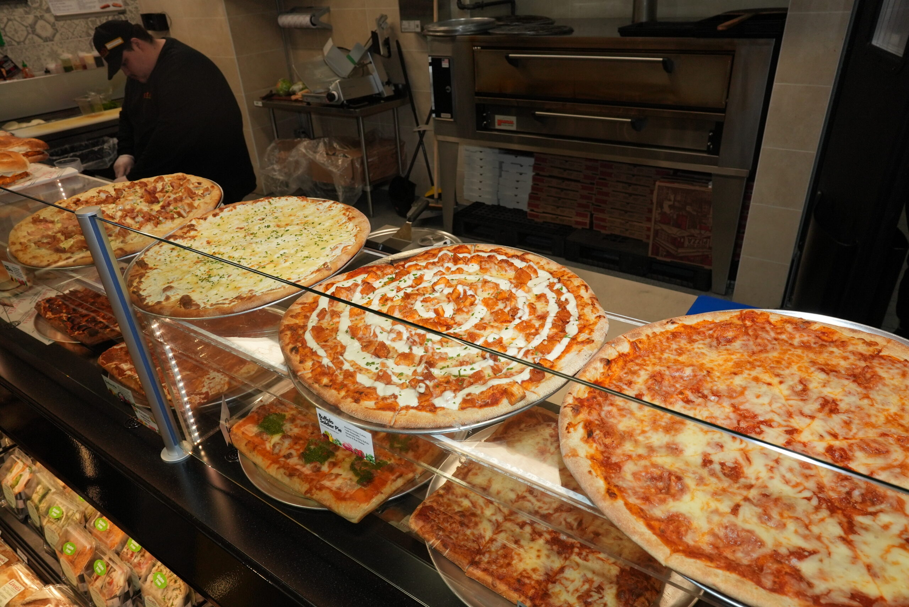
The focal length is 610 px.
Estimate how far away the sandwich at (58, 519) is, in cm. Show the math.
Edge pixels: (46, 540), (83, 508)
Real size ~ 11.2 cm
Apparent size = sqrt((83 - 46)**2 + (540 - 508)**2) = 49 px
Depth = focal length * real size / apparent size = 610 * 11.2 / 49 = 139.4 cm
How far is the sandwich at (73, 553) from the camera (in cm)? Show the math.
Edge pixels: (81, 526), (70, 583)
Real size ~ 12.8 cm
Apparent size = sqrt((81 - 70)**2 + (583 - 526)**2) = 58 px
Depth = focal length * real size / apparent size = 610 * 12.8 / 58 = 134.6 cm
